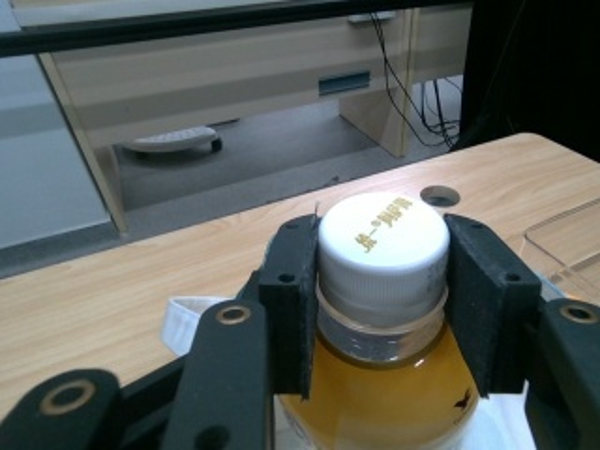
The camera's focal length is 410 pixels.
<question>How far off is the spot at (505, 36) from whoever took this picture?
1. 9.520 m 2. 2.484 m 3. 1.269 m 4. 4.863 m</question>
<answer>3.</answer>
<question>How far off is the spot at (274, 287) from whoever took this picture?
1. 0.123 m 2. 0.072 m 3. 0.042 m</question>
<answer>2.</answer>
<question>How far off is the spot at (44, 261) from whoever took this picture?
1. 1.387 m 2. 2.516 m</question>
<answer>1.</answer>
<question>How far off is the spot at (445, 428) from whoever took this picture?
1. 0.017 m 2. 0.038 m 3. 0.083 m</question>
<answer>3.</answer>
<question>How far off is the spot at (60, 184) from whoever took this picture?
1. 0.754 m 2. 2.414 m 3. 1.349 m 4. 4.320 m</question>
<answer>3.</answer>
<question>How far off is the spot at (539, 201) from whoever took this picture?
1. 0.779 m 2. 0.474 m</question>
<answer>2.</answer>
